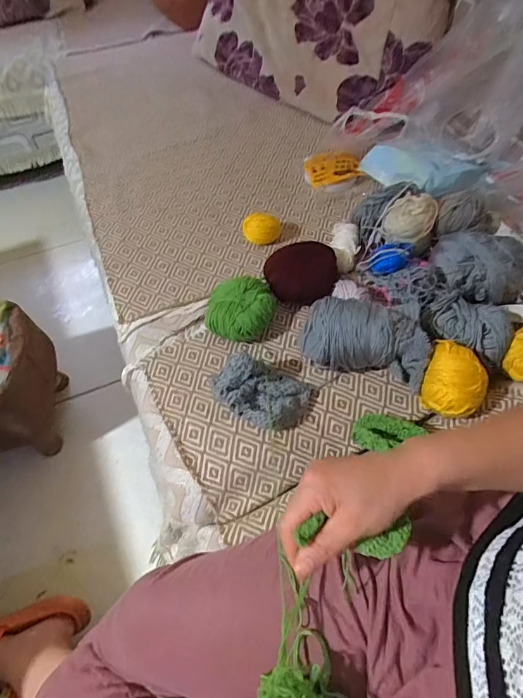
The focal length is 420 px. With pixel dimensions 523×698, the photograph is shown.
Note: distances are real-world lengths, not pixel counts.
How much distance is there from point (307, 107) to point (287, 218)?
409 mm

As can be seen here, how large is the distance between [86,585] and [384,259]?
0.747 metres

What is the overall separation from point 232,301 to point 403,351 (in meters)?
0.227

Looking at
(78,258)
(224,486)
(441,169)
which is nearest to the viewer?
(224,486)

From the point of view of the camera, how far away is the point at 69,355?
1081mm

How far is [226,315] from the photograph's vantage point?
546mm

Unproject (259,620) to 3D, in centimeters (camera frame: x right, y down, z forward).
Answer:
(-0.1, 23.5, 36.3)

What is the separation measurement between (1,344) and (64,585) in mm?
445

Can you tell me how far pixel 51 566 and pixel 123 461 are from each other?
0.219 metres

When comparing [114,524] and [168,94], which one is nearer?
[114,524]

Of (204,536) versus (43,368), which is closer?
(204,536)

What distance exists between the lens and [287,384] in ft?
1.704

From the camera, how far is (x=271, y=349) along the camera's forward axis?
574 mm

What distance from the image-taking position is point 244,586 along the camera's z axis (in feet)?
1.228

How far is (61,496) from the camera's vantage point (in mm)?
849

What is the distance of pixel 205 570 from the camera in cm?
40.0

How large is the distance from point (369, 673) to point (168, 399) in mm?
349

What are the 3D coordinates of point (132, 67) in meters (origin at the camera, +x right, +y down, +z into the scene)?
(-0.362, -0.787, 1.176)

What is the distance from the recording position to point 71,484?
0.861m

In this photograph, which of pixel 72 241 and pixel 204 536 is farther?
pixel 72 241

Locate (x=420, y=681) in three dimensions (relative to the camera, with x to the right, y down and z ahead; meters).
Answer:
(0.117, 0.245, 0.309)

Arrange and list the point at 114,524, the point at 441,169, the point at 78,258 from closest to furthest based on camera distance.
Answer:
1. the point at 441,169
2. the point at 114,524
3. the point at 78,258

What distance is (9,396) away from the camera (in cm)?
72.9
